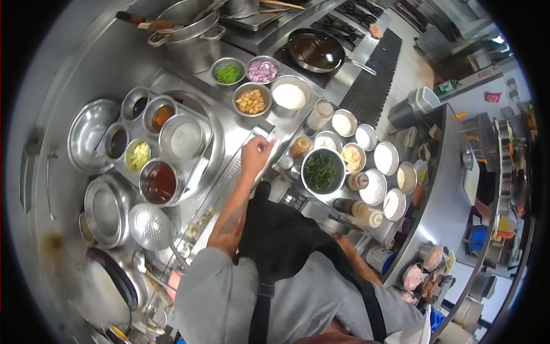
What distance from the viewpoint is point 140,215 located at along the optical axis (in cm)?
60.9

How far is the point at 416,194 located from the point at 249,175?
1.10 metres

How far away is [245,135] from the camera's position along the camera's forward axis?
0.75 metres

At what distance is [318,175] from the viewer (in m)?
0.63

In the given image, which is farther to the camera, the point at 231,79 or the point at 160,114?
the point at 231,79

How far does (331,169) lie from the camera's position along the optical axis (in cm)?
64.2

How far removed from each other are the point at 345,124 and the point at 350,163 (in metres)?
0.18

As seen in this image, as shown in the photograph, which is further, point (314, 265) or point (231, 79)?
point (231, 79)

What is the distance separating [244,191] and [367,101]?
5.721 ft

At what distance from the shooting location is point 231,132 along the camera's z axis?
73.6cm

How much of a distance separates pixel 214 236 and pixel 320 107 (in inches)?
20.15

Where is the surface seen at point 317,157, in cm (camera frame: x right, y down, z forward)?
(15.5, -7.6, 61.9)

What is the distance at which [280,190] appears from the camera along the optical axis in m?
1.44

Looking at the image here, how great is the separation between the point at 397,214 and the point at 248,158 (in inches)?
29.30

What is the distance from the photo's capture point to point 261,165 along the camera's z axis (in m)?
0.49

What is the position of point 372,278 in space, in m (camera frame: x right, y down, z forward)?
(0.311, 0.316, 0.426)

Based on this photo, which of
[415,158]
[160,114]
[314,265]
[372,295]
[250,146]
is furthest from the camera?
[415,158]

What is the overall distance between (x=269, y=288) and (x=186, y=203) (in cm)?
62.3

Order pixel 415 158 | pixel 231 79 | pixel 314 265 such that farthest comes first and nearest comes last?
pixel 415 158, pixel 231 79, pixel 314 265

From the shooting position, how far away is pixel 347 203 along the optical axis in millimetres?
647

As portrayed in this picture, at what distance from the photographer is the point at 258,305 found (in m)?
0.18

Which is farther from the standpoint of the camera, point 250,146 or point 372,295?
point 250,146

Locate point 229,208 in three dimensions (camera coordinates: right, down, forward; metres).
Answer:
(-0.121, 0.081, 0.464)
